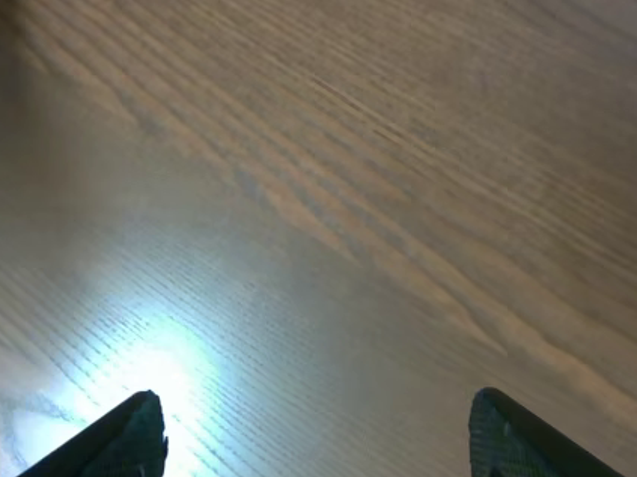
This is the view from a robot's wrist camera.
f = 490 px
### How far from the camera would you say pixel (118,176) is?
approximately 34.2 centimeters

### does the camera sit more than 80 centimeters from pixel (232,190)
Yes or no?
no

### How far does the camera sit from pixel (425,416)?
approximately 30.0 centimeters

### Find the depth of pixel (393,206).
approximately 31.5 centimeters

### How much is the distance from pixel (517,232) to pixel (393,206)?
approximately 7.7 centimeters

